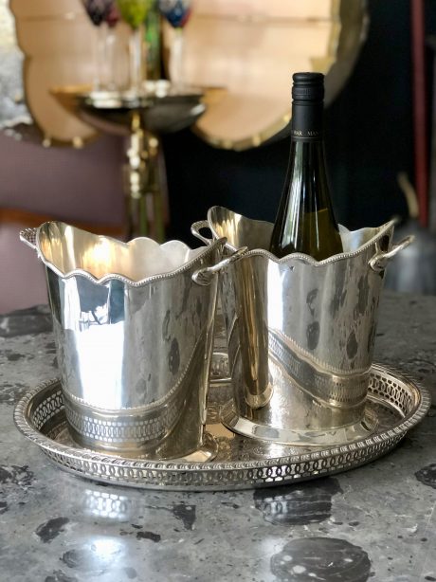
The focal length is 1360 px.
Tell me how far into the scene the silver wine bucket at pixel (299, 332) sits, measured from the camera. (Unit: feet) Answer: 4.0 feet
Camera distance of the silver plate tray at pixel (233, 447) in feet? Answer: 4.1 feet
